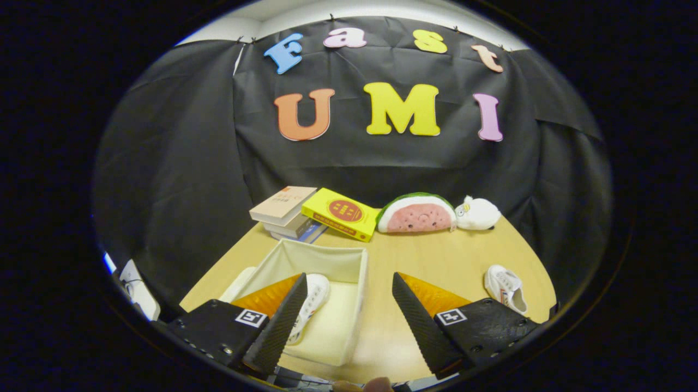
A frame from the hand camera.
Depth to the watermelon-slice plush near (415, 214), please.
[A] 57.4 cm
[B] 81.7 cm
A
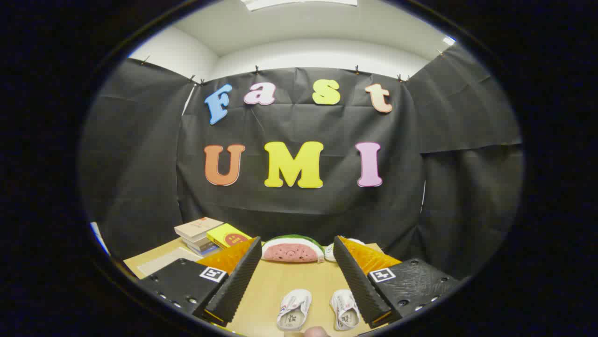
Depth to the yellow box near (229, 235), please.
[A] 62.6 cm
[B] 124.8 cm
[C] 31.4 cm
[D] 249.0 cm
A
